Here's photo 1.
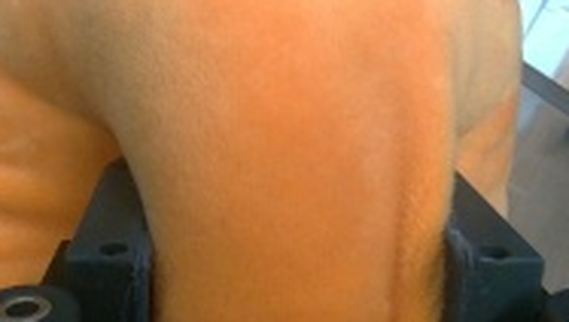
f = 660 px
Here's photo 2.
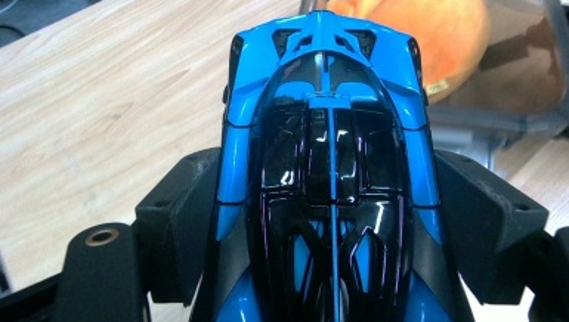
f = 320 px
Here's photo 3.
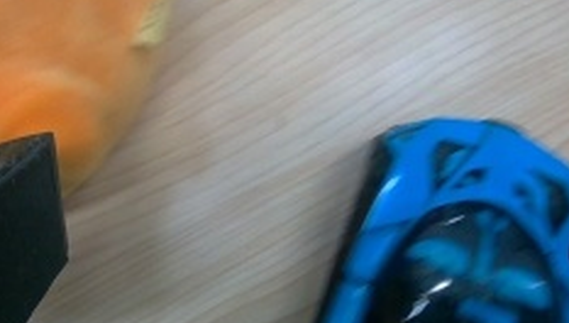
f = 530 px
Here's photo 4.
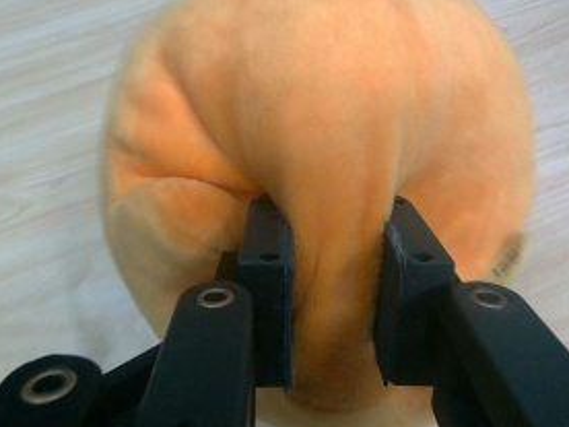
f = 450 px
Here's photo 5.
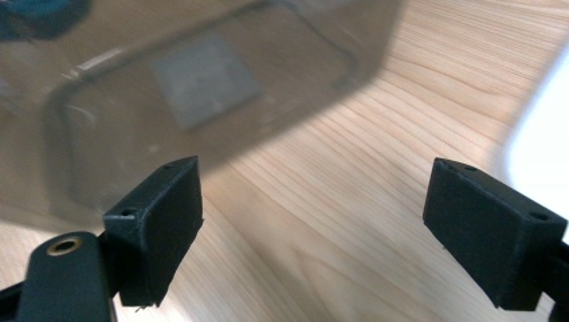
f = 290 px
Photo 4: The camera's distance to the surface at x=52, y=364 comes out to 6.1 cm.
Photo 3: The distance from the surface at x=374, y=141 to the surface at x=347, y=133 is 0.9 cm.
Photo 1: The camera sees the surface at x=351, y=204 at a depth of 8.1 cm.
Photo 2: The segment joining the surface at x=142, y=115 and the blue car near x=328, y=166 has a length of 31.8 cm.
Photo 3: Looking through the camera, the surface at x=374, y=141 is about 17.1 cm away.
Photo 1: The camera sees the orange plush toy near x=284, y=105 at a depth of 7.9 cm.
